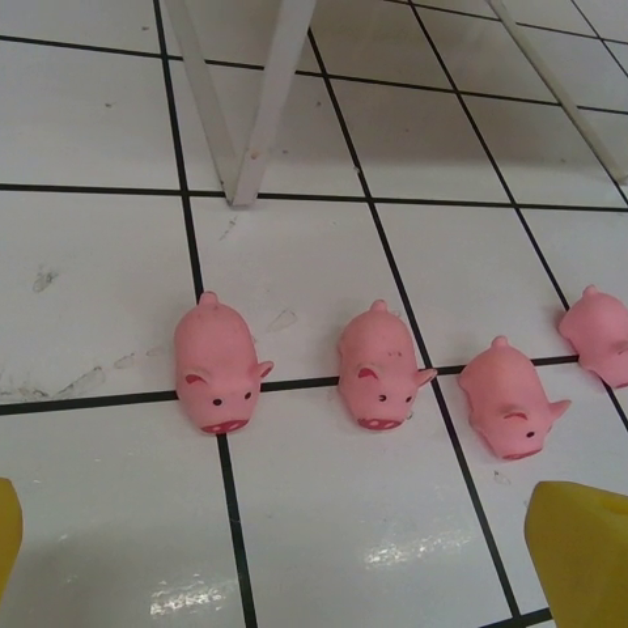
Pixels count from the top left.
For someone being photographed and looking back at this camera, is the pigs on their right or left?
Right.
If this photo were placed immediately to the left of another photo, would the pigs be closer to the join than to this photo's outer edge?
No.
